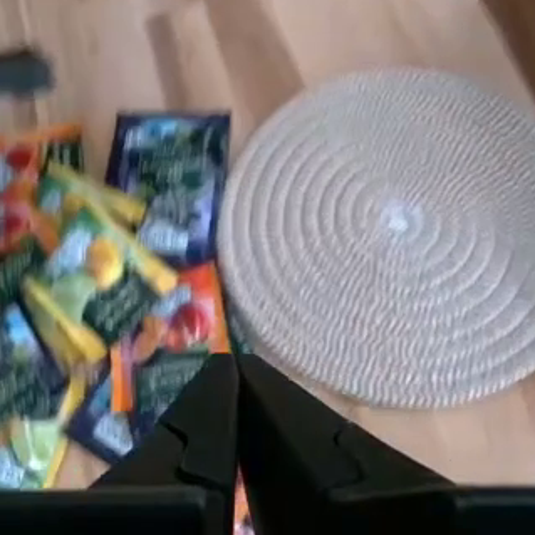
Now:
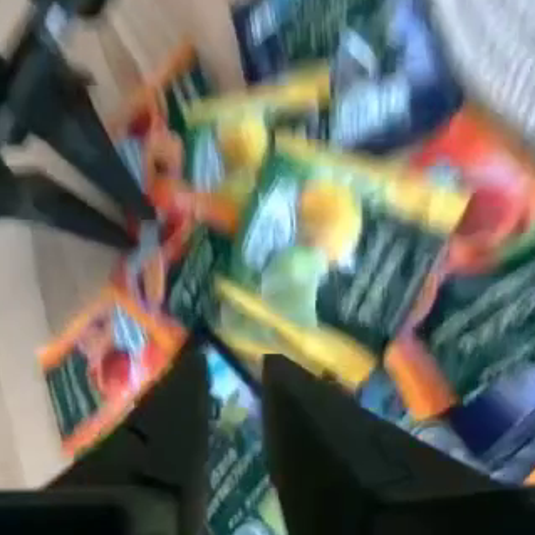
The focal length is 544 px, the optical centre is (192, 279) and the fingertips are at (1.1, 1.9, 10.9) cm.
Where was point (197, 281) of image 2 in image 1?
[13, 272]
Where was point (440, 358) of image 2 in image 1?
[139, 383]
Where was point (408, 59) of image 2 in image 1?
[197, 224]
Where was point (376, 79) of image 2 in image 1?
[175, 224]
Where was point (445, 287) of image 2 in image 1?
[158, 351]
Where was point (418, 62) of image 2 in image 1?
[201, 230]
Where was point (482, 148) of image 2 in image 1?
[207, 292]
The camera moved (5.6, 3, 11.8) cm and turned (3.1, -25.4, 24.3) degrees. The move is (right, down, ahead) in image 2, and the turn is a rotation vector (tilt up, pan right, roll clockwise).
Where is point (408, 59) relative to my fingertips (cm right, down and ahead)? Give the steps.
Same point in image 1: (197, 224)
Lens distortion: small
With the camera's turn undone = (197, 224) rotated by (-3.1, 25.4, -24.3) degrees = (427, 198)
Disparity in y = 198 - 59 = 139 px
Pixels from centre = 198 - 279 = -81 px
Depth = (focal length * move down - pixels from centre * move ahead) / disparity = (544 * 3 - (-81) * 11.8) / 139 = (1632 - (-955.8)) / 139 = 2587.8 / 139 = 18.6 cm
Right of the camera = (x - centre x) * depth / focal length = (408 - 192) * 18.6 / 544 = 7.4 cm
Down from the camera = (y - centre y) * depth / focal length = (59 - 279) * 18.6 / 544 = -7.5 cm
From the fingertips = (right, down, depth) - fingertips = (7.4, -7.5, 18.6) - (1.1, 1.9, 10.9) = (6.3, -9.4, 7.7) cm
Between the fingers? no
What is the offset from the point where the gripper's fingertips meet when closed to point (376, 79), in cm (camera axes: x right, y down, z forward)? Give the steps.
Same point in image 1: (175, 224)
Lens distortion: small
With the camera's turn undone = (175, 224) rotated by (-3.1, 25.4, -24.3) degrees = (404, 209)
Disparity in y = 209 - 79 = 130 px
Pixels from centre = 209 - 279 = -70 px
Depth = (focal length * move down - pixels from centre * move ahead) / disparity = (544 * 3 - (-70) * 11.8) / 130 = (1632 - (-826)) / 130 = 2458 / 130 = 18.9 cm
Right of the camera = (x - centre x) * depth / focal length = (376 - 192) * 18.9 / 544 = 6.4 cm
Down from the camera = (y - centre y) * depth / focal length = (79 - 279) * 18.9 / 544 = -6.9 cm
From the fingertips = (right, down, depth) - fingertips = (6.4, -6.9, 18.9) - (1.1, 1.9, 10.9) = (5.3, -8.8, 8.0) cm
Between the fingers? no
